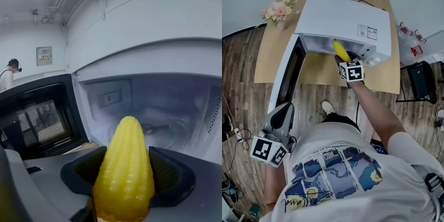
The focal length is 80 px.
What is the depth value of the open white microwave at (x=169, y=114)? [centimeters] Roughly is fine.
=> 29 cm.
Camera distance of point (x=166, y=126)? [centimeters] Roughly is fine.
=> 24 cm.
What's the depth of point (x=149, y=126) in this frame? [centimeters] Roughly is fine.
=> 26 cm.
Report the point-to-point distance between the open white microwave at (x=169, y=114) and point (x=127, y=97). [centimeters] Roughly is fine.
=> 21 cm.
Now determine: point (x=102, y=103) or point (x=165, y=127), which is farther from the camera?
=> Point (x=102, y=103).
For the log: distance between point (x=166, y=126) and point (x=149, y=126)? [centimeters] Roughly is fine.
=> 6 cm.
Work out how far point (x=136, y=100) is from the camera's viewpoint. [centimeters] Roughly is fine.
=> 39 cm.
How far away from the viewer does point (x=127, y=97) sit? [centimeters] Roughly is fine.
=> 39 cm.
